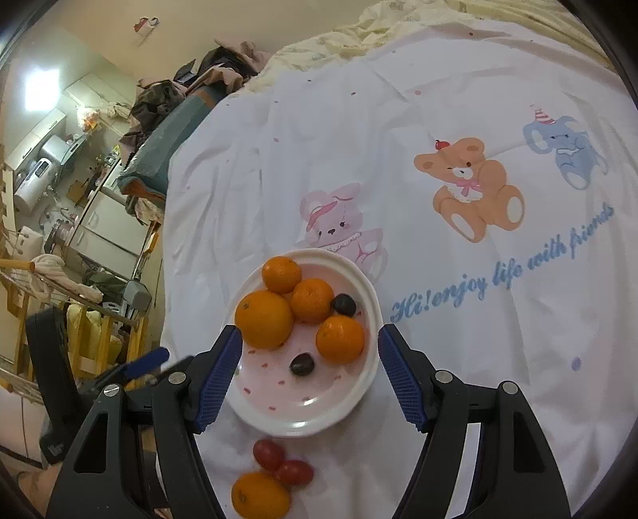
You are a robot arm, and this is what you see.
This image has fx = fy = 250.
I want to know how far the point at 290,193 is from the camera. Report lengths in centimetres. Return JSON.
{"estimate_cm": 34.8}
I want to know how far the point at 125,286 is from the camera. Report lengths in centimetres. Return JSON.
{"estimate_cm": 163.0}
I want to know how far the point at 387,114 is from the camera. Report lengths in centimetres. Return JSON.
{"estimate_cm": 30.4}
